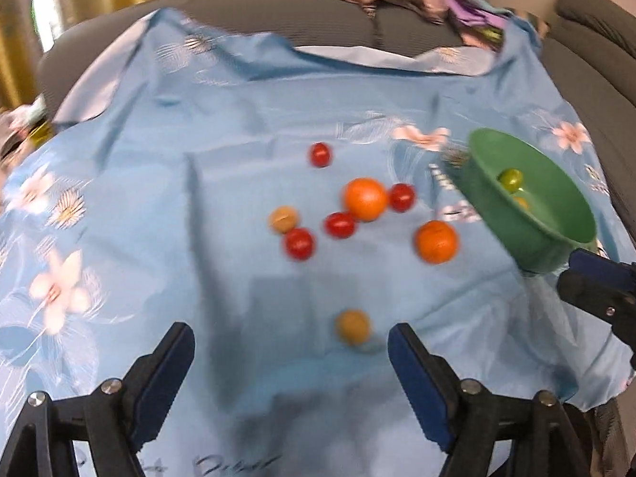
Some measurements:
Query: How far does the camera sit from the orange located at <366, 199>?
Result: It's 27 centimeters away.
Query: How far does the camera sit from the cloth located at <133, 225>?
Result: It's 27 centimeters away.
Query: Give your best guess for how wide the orange located at <366, 199> is.
Result: 4 centimeters wide.
Query: Tell me how far it is between the cloth located at <133, 225> and the orange located at <366, 199>.
Result: Best guess: 23 centimeters.
